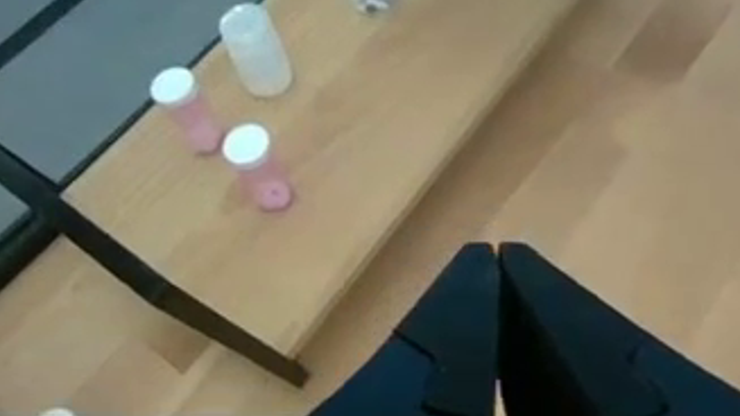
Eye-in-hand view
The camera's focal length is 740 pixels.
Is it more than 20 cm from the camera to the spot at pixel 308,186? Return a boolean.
True
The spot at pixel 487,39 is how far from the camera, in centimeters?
About 49.9 cm.
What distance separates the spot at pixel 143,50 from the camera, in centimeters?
Its depth is about 185.0 cm.
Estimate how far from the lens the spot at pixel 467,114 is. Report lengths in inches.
Its depth is about 18.6 in.
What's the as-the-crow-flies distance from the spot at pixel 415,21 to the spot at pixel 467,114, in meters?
Close to 0.090 m.
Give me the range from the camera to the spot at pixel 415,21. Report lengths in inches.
The spot at pixel 415,21 sits about 20.4 in away.
